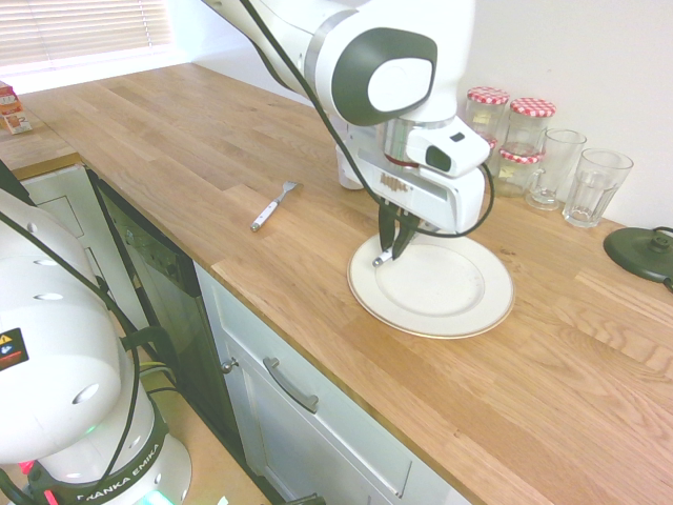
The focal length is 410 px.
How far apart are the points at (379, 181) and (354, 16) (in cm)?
22.1
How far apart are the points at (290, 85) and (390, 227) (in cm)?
23.4
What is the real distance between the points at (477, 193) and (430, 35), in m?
0.176
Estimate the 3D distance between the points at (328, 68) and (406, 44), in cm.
6.7
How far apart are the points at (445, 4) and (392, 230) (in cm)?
28.9
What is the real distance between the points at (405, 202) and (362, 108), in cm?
18.2
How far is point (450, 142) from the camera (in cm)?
43.6
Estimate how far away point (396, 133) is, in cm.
45.1
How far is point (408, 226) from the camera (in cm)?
54.7
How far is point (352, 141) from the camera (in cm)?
54.1
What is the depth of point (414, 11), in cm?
35.5
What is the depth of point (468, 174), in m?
0.449
